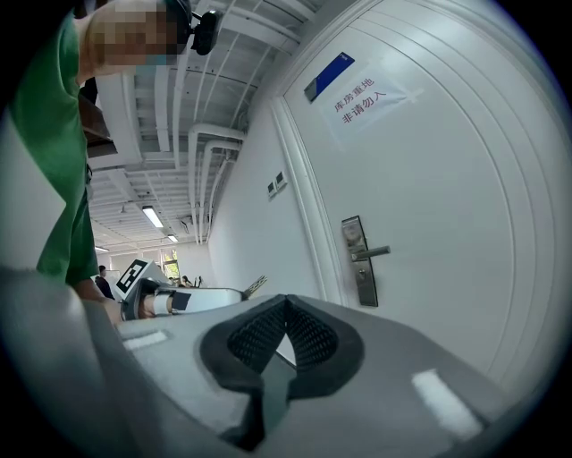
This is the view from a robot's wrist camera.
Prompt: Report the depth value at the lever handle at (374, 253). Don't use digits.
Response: thirty-seven centimetres

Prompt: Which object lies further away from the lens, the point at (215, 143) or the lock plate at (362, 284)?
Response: the point at (215, 143)

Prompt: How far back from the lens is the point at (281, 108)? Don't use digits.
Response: sixty-three centimetres

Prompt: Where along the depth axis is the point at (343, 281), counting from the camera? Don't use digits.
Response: forty-seven centimetres

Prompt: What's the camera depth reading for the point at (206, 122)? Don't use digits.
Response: one hundred four centimetres

